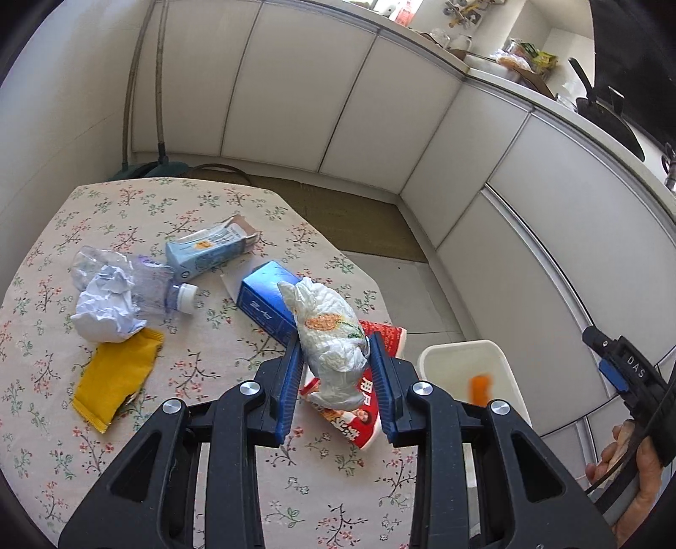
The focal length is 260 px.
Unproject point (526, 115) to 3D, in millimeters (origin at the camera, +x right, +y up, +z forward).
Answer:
(569, 485, 517)

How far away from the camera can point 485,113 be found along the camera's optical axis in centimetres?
66.9

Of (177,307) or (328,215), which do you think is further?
(328,215)

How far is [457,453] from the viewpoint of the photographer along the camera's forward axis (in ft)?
0.154

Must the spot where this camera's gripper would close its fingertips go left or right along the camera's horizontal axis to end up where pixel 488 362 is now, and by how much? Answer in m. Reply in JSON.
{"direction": "right", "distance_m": 0.289}

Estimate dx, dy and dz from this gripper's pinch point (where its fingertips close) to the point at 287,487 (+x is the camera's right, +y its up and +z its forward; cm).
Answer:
(-4.7, -16.2, 5.0)

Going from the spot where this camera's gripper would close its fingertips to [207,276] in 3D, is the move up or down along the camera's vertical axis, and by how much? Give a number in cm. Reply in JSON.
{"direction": "up", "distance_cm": 3.4}

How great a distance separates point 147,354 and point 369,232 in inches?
34.97

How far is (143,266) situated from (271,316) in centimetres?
16.0

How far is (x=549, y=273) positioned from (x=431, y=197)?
576 mm

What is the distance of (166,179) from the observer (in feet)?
1.219

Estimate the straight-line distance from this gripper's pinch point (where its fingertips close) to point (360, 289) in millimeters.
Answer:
265

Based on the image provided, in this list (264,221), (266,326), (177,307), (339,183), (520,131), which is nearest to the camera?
(177,307)

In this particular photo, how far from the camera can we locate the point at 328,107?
0.791m

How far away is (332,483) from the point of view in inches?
7.69

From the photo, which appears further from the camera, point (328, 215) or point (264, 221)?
point (328, 215)

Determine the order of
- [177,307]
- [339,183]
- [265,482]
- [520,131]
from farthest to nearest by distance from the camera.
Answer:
1. [339,183]
2. [520,131]
3. [177,307]
4. [265,482]

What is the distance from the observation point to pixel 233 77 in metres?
0.626

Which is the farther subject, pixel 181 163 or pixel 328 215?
pixel 328 215

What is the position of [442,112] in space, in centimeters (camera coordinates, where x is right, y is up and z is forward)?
(42.8, 66.9, 84.9)

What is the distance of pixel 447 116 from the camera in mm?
849

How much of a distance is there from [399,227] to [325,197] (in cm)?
34.6

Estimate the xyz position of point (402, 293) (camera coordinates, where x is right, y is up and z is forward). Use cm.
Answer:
(20.8, -5.7, 83.0)

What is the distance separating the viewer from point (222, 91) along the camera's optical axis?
25.68 inches

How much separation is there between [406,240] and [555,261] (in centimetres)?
64.4

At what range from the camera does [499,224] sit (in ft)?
2.146

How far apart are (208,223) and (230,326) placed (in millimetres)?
175
